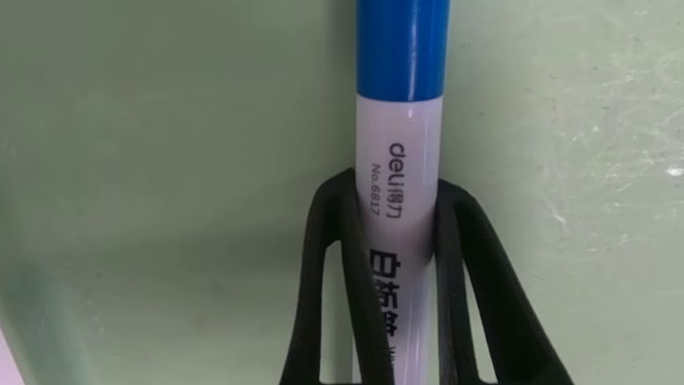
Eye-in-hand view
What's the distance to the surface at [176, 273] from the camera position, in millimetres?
About 130 mm
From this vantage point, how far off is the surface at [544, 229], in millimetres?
About 124 mm
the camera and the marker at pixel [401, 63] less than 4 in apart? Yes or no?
No
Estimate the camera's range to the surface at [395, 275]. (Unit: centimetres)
About 14.3 cm
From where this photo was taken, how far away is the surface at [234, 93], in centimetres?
About 11.5 cm
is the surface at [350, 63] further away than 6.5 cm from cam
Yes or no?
Yes
